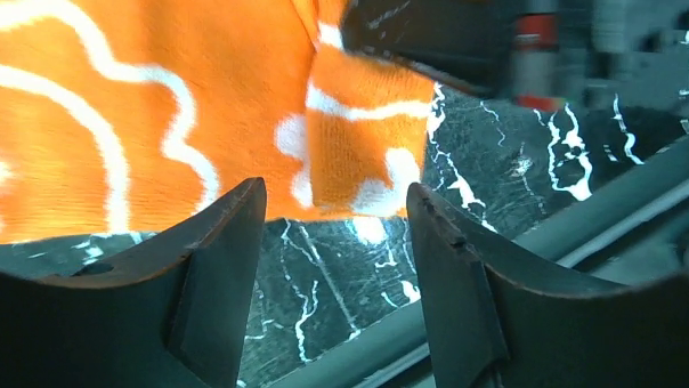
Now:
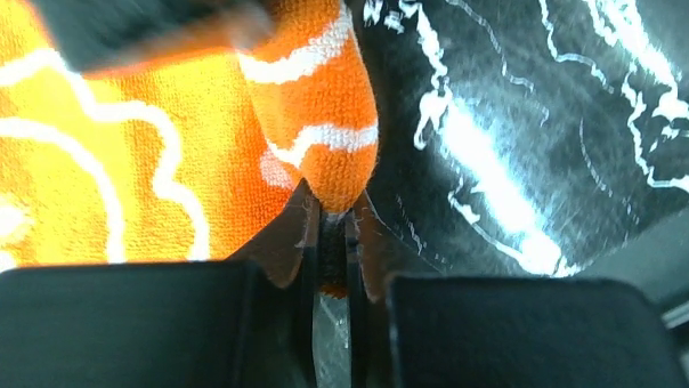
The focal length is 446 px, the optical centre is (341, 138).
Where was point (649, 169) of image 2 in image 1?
[555, 179]
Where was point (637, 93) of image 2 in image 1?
[556, 128]
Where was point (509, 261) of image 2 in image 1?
hidden
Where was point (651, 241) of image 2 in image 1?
[549, 226]
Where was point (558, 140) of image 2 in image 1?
[507, 156]
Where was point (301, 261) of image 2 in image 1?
on the gripper
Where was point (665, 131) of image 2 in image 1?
[567, 155]
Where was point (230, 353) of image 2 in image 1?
on the gripper
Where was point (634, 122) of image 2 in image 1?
[552, 147]
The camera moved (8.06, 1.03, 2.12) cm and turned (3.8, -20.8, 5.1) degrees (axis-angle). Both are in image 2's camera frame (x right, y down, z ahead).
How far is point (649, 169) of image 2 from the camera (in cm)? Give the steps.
In image 1: (555, 179)
Lens distortion: small
Without the rotation = (555, 179) rotated by (-3.8, 20.8, -5.1) degrees = (819, 193)
Parallax in x = 819 - 649 = 170 px
Pixels from centre = 819 - 341 = 478 px
Depth = (focal length × move right - pixels from centre × move ahead) / parallax = (446 × 8.06 - 478 × 2.12) / 170 = (3594.76 - 1013.36) / 170 = 2581.4 / 170 = 15.2 cm
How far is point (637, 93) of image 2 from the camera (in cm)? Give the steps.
In image 1: (556, 128)
Lens distortion: small
Without the rotation = (556, 128) rotated by (-3.8, 20.8, -5.1) degrees = (810, 126)
Parallax in x = 810 - 637 = 173 px
Pixels from centre = 810 - 341 = 469 px
Depth = (focal length × move right - pixels from centre × move ahead) / parallax = (446 × 8.06 - 469 × 2.12) / 173 = (3594.76 - 994.28) / 173 = 2600.48 / 173 = 15.0 cm
